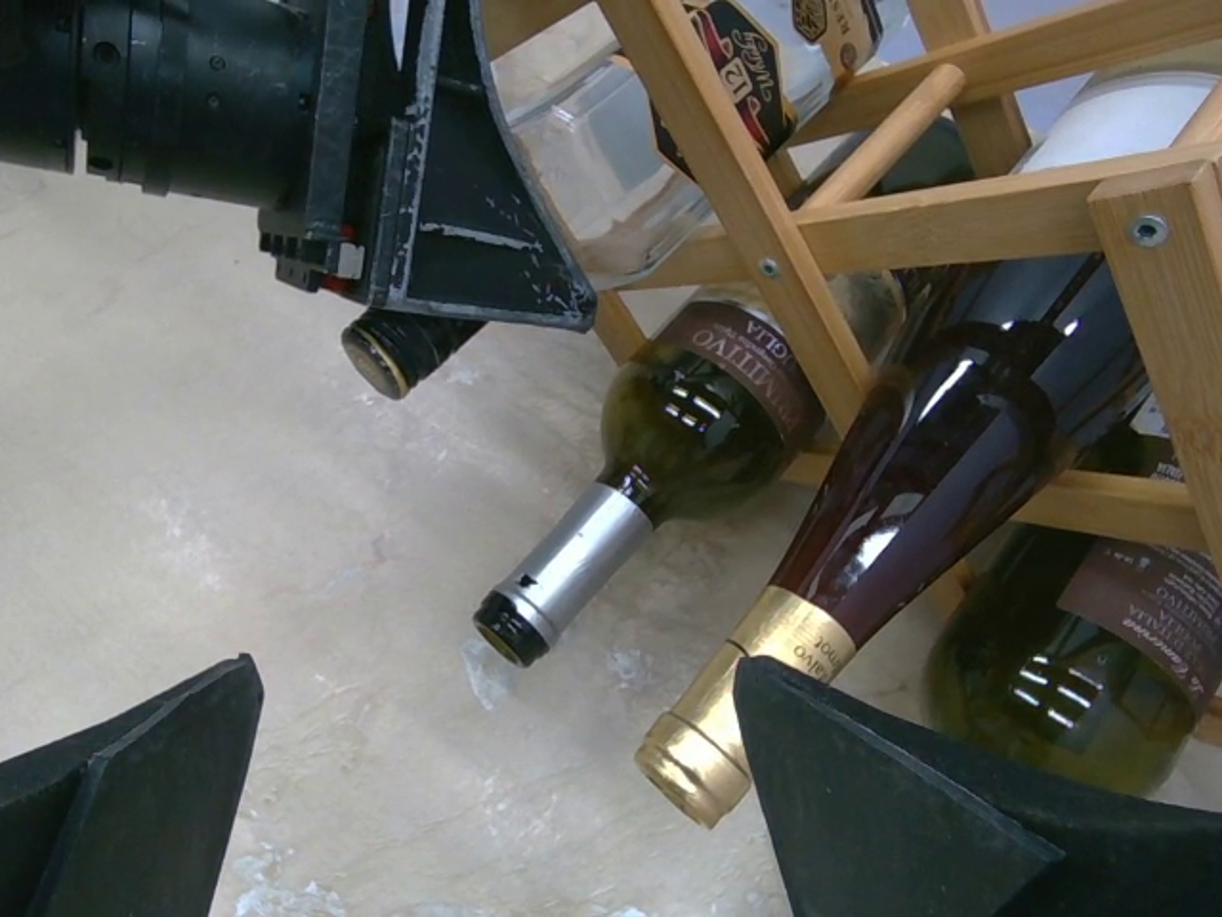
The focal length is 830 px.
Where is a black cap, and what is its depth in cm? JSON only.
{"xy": [508, 631], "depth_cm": 28.4}
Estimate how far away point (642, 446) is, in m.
0.31
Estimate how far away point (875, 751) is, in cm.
9.3
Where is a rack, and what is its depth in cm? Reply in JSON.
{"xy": [1075, 209], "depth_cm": 18.9}
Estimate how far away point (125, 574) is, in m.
0.40
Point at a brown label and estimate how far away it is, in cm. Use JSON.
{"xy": [716, 329], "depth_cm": 30.4}
